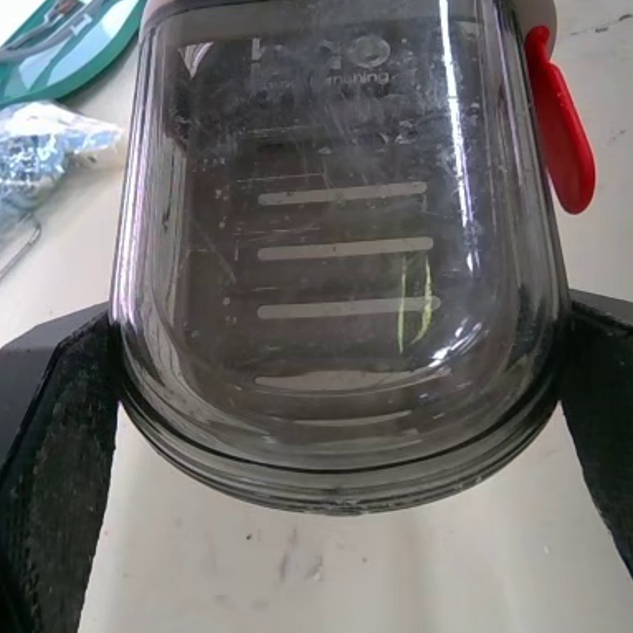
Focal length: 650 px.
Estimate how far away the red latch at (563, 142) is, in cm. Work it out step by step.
Physical span ≈ 3.0 cm
Opposite edges: (527, 33), (586, 209)
Span in the image = √((586 - 527)² + (209 - 33)²) = 186 px
Depth = focal length · physical span / span in the image = 650 · 3.0 / 186 = 10.5 cm
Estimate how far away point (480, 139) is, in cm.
8.9
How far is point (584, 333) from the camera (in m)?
0.086
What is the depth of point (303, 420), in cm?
8.1
